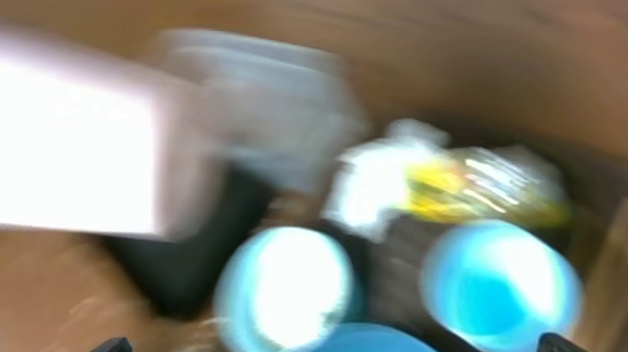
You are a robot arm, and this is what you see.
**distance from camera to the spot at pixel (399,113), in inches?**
~20.9 in.

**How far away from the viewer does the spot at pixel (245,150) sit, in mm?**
~626 mm.

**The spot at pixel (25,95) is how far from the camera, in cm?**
~18.6 cm.

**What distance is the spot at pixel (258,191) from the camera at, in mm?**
~586 mm.

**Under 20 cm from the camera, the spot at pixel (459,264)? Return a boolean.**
False

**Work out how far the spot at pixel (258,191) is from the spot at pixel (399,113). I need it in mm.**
~191 mm.

